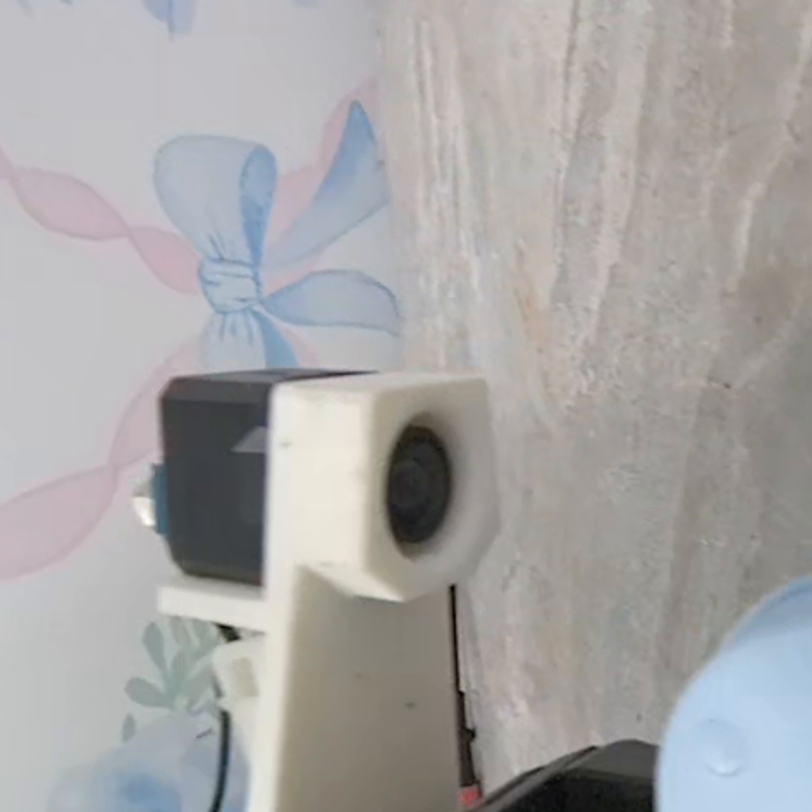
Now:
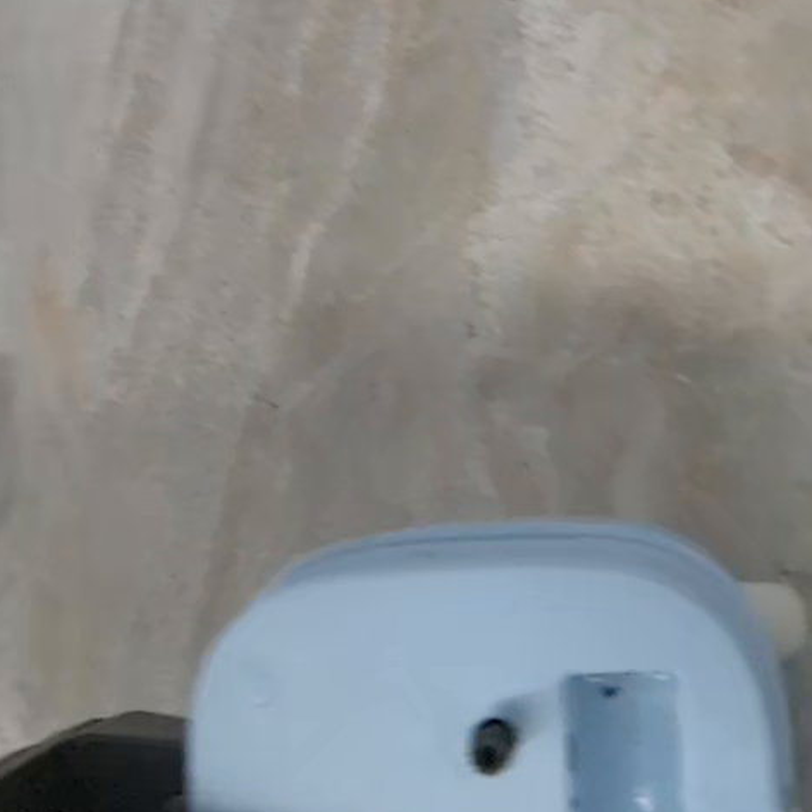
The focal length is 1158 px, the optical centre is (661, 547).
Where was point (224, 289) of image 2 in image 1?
[676, 270]
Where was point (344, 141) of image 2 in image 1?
[783, 88]
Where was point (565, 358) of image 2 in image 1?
out of view
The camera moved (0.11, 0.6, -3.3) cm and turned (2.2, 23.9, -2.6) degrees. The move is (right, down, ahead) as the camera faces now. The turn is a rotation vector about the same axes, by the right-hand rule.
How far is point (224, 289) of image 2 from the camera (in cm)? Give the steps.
Match in image 1: (676, 270)
Lens distortion: small, but non-square pixels can throw off triangulation
Estimated depth ≈ 31.9 cm
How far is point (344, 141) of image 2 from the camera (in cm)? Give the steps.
Match in image 1: (783, 88)
Lens distortion: small, but non-square pixels can throw off triangulation
Estimated depth ≈ 27.9 cm
